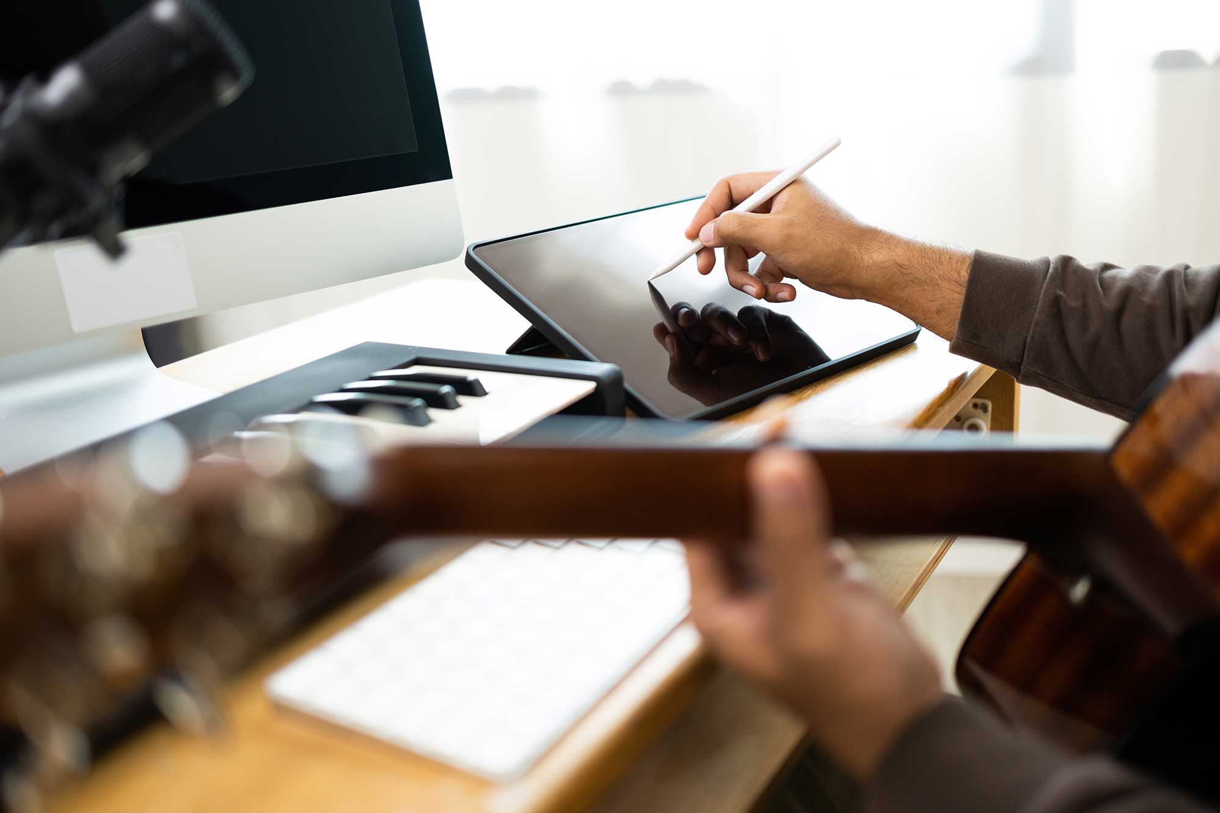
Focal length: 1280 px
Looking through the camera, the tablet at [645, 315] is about 842 mm away.
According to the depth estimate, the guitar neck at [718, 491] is 501 mm from the camera.
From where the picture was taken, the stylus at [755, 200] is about 911 mm away.
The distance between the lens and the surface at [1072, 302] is 871 mm.
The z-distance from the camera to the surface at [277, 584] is 453 mm.
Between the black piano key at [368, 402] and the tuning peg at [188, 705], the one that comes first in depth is the tuning peg.
